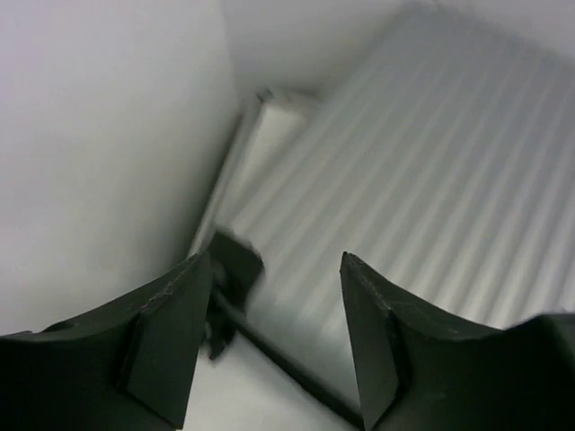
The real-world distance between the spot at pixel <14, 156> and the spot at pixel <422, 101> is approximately 38.1 centimetres.
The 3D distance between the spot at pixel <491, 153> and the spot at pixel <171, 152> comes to 42.0 centimetres.
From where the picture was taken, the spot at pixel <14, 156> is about 27.5 centimetres away.
